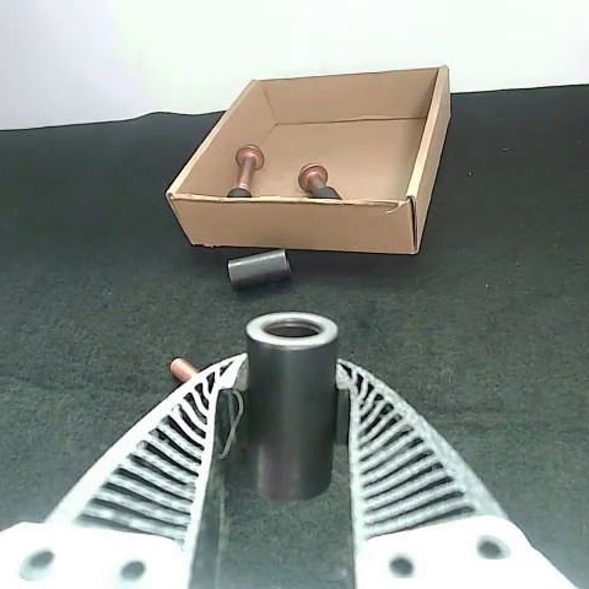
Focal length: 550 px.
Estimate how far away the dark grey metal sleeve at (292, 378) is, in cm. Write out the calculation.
True size ≈ 4.0 cm
Edge pixels: (292, 312), (292, 498)
Size in the image = 498 - 312 = 186 px
Depth = focal length × true size / size in the image = 550 × 4.0 / 186 = 11.8 cm
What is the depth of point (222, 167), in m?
0.398
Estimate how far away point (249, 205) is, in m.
0.328
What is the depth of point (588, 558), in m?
0.194
